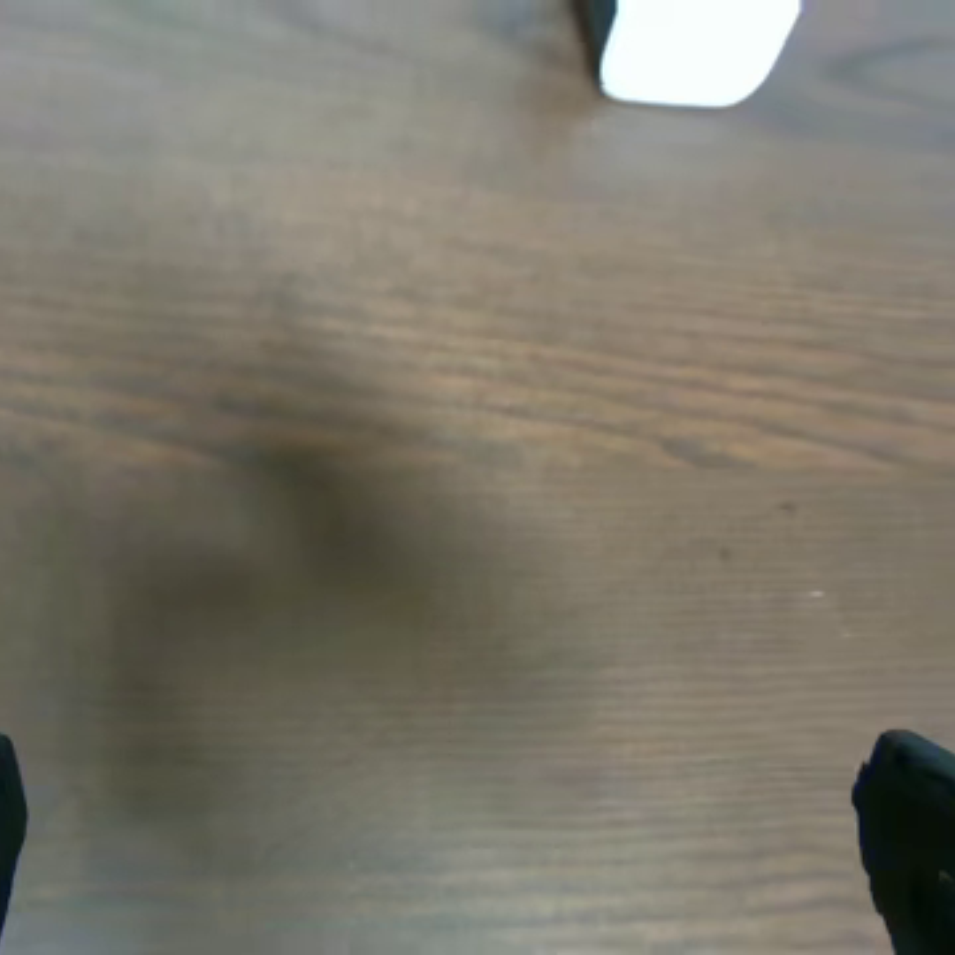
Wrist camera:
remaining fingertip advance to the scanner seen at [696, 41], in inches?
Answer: 14in
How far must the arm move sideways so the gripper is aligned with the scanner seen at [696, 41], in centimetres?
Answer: right 12cm
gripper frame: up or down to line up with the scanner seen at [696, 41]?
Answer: up
